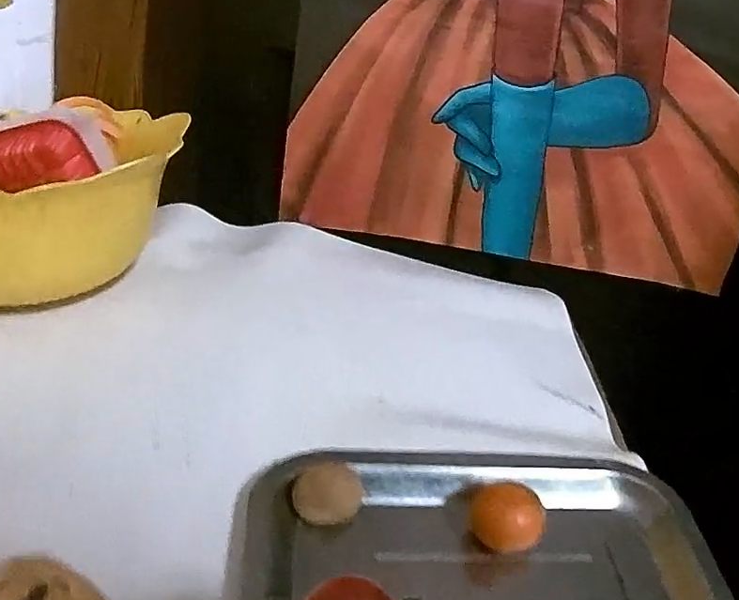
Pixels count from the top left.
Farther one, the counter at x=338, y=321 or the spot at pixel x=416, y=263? The spot at pixel x=416, y=263 lies farther out.
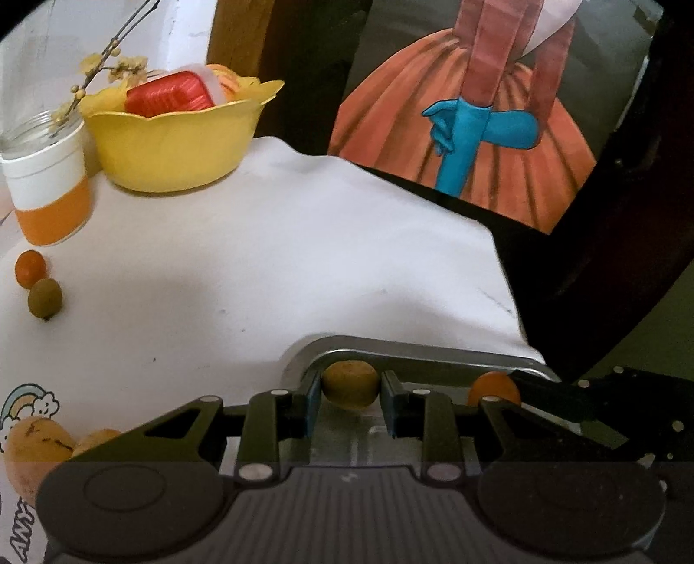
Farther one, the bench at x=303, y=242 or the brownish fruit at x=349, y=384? The bench lies farther out.
